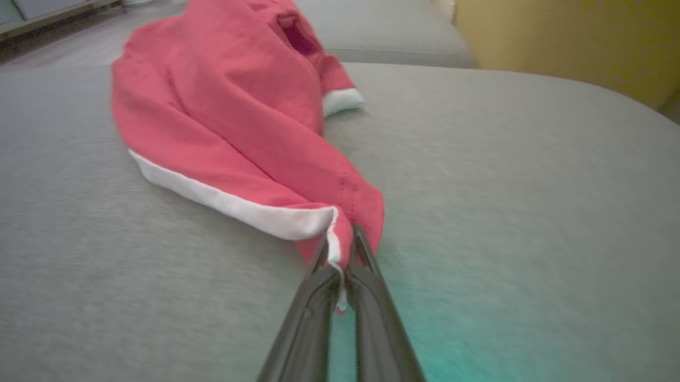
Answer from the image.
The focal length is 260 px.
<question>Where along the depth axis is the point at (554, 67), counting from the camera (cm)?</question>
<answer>41.8</answer>
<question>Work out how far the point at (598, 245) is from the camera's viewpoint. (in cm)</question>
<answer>13.2</answer>
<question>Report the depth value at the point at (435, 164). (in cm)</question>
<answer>16.7</answer>
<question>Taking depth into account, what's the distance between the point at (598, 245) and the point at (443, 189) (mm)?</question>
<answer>83</answer>
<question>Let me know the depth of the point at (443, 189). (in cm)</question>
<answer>15.2</answer>
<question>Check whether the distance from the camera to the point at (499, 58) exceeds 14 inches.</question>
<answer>Yes</answer>
